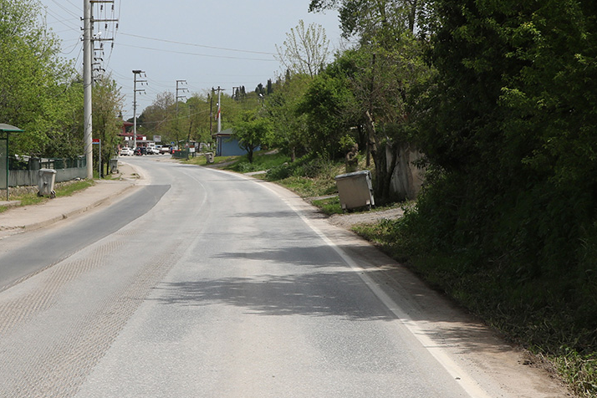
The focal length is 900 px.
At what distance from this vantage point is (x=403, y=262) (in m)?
16.2

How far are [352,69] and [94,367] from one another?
43.7 m

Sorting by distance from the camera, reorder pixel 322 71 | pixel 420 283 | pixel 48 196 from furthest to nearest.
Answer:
1. pixel 322 71
2. pixel 48 196
3. pixel 420 283

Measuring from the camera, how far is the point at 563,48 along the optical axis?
10.4 m

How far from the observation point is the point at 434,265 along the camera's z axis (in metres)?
14.9

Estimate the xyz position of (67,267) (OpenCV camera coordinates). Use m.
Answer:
(-3.83, 1.15, 14.68)

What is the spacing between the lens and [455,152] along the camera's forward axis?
16427mm

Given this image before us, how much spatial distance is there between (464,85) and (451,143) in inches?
51.6

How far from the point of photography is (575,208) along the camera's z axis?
37.9ft

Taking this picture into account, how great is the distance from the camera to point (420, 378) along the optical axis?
7578 mm

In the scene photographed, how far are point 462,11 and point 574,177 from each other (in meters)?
4.78

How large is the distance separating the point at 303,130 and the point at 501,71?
46723mm

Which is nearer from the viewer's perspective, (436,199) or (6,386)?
(6,386)

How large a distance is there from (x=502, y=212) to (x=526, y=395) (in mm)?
7332

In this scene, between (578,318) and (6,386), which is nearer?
(6,386)

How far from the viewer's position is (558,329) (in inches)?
371

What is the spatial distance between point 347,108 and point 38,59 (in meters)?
22.7

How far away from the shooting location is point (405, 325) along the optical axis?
10.0 meters

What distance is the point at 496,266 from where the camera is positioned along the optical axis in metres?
13.3

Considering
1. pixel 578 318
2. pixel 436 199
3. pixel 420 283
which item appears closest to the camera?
pixel 578 318

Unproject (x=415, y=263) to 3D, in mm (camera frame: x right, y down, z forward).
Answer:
(1921, 1077, 15522)

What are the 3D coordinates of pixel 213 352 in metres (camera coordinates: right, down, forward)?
(-0.78, 1.41, 8.32)
